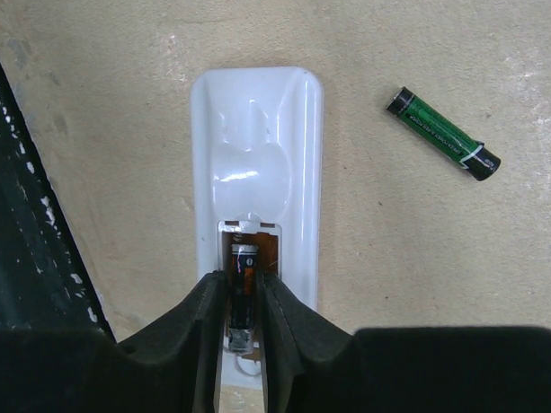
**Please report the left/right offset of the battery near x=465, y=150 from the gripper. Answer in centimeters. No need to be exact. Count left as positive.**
-8

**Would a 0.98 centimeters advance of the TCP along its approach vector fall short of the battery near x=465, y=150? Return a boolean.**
True

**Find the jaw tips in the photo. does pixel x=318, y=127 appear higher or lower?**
Higher

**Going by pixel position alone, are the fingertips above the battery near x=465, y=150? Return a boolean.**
False

